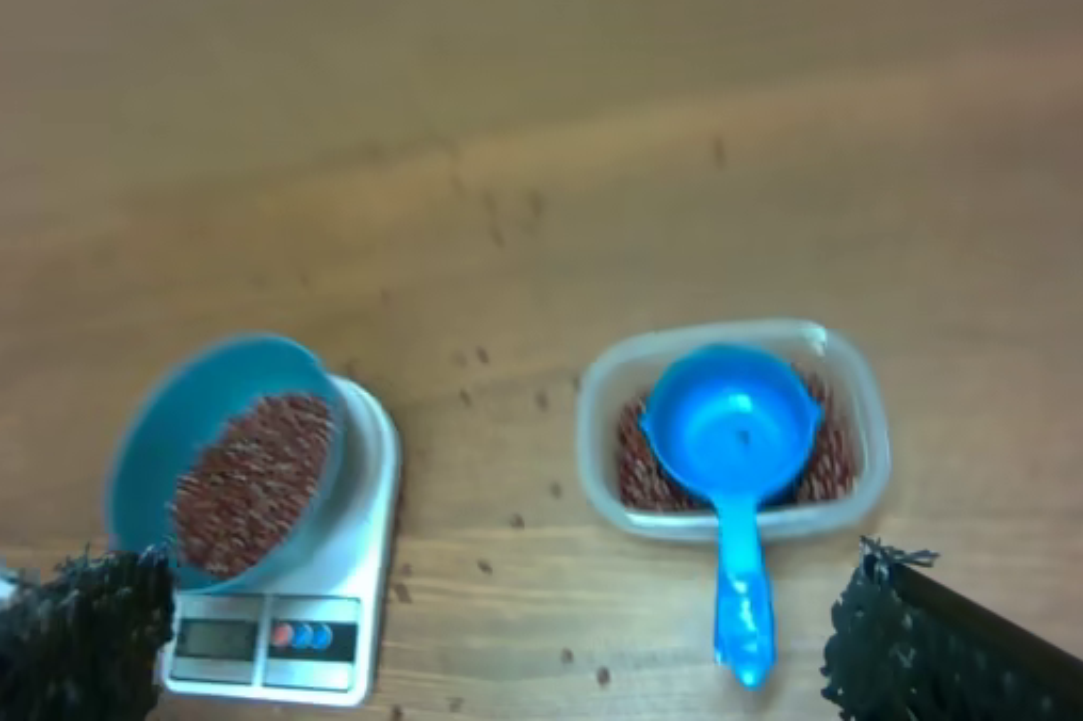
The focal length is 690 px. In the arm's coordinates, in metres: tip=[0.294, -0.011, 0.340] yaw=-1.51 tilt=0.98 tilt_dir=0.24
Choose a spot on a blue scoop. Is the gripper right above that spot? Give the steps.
Blue scoop: at (732, 434)
Spot straight below the gripper: (676, 700)
Error right in the picture ≈ 0.050 m
Error up in the picture ≈ 0.140 m
Picture right, in the arm's axes = (cos(yaw), sin(yaw)) = (cos(-1.51), sin(-1.51)) = (0.061, -0.998)
Picture up, in the arm's axes = (-sin(yaw), cos(yaw)) = (0.998, 0.061)
Move = error right · picture right + error up · picture up = 0.050 · (0.061, -0.998) + 0.140 · (0.998, 0.061) = (0.143, -0.041) m
Goal = tip + move = (0.294, -0.011) + (0.143, -0.041) = (0.437, -0.052) m
Distance to move = √(0.143² + (-0.041)²) = 0.149 m
Lined up (within 0.02 m)? 0.149 ≥ 0.02, so no
